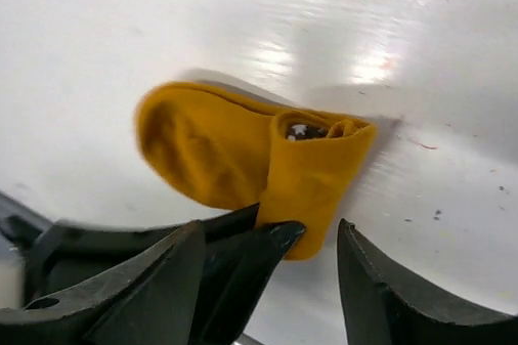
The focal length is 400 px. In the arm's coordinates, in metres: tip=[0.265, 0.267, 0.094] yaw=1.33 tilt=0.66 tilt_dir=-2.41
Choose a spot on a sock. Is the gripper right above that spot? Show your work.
Sock: at (232, 151)
Where the gripper would land: (336, 172)
Gap right in the image: about -0.078 m
Gap up in the image: about -0.016 m (measured parallel to the ground, though from here the point appears above the landing spot)
Image right, in the arm's axes = (cos(yaw), sin(yaw)) = (cos(1.33), sin(1.33)) = (0.238, 0.971)
Image up, in the arm's axes = (-sin(yaw), cos(yaw)) = (-0.971, 0.238)
Move = gap right * image right + gap up * image up = -0.078 * (0.238, 0.971) + (-0.016) * (-0.971, 0.238) = (-0.003, -0.080) m
Goal = tip + move = (0.265, 0.267) + (-0.003, -0.080) = (0.262, 0.187) m
Distance to move = sqrt((-0.003)^2 + (-0.080)^2) = 0.080 m
Lined up (within 0.02 m)? 0.080 >= 0.02, so no
